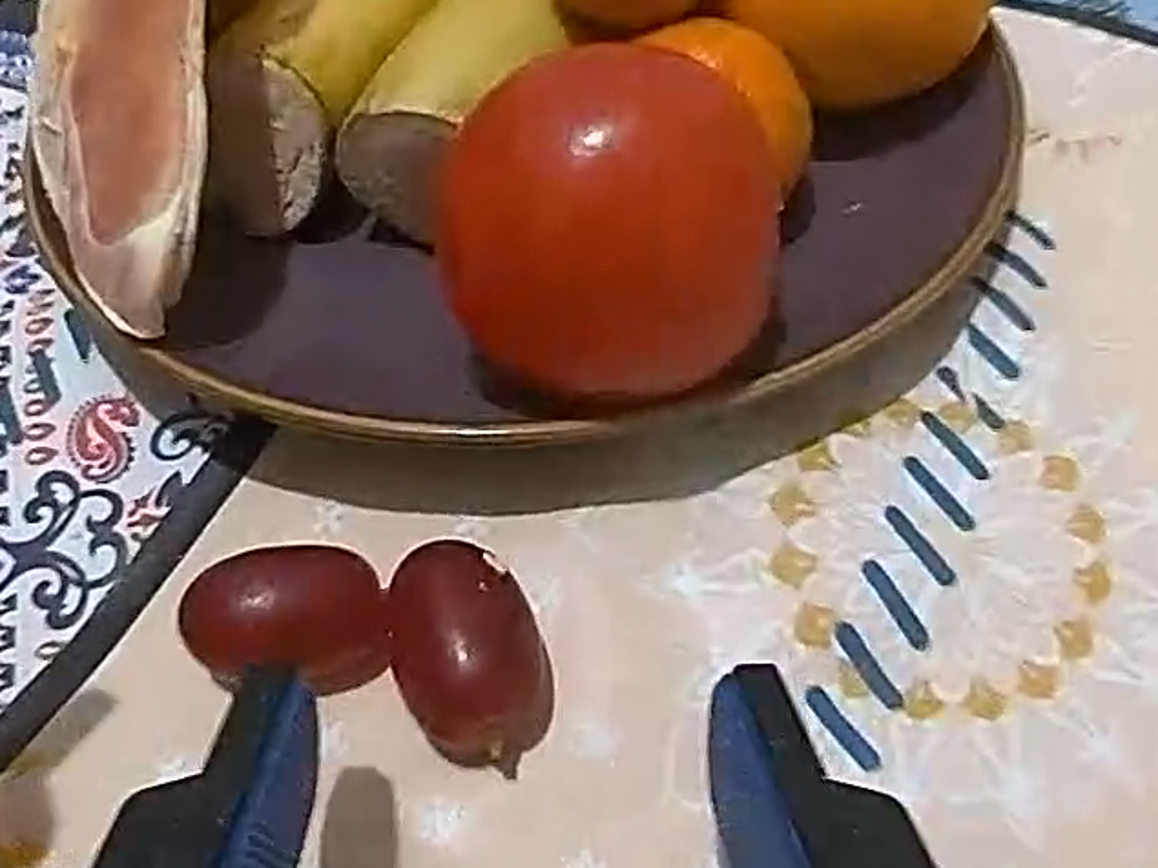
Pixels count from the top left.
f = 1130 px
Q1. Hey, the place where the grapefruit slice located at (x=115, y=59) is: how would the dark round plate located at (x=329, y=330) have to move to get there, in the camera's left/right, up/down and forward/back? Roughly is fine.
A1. 3 cm to the left, 4 cm up, 1 cm back

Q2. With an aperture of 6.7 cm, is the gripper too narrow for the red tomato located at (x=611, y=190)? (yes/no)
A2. no

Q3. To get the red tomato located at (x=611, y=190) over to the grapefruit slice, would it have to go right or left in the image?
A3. left

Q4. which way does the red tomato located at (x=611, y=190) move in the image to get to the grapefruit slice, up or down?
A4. up

